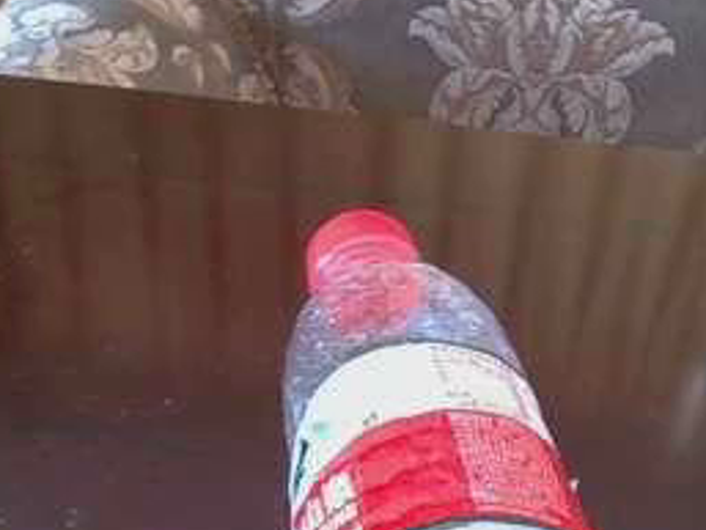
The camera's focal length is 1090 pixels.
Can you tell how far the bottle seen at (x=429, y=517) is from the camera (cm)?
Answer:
19.2 cm from the camera.
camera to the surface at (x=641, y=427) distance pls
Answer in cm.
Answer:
I'd say 31.5 cm.
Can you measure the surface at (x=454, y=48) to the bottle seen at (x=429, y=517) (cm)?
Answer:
About 121.1 cm, straight-line.
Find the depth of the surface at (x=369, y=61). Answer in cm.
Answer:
Estimated at 136.7 cm.
